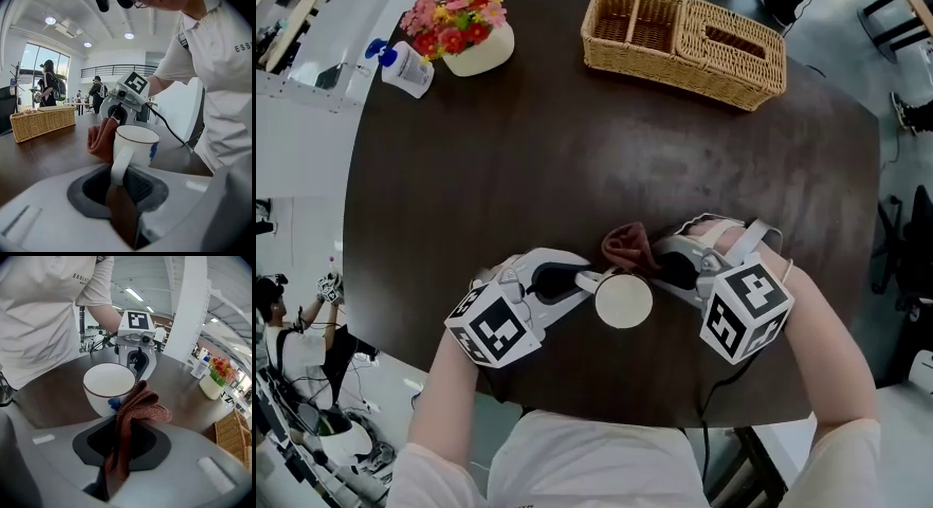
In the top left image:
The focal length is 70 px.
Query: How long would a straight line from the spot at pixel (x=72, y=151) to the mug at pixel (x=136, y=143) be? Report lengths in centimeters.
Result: 18.1 cm
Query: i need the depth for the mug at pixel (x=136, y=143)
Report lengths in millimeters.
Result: 105 mm
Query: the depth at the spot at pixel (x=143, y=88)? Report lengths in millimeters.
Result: 185 mm
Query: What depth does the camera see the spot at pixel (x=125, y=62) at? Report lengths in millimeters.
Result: 4375 mm
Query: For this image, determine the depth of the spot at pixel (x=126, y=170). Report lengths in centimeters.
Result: 8.7 cm
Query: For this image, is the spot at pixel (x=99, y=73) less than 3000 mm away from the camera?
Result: nope
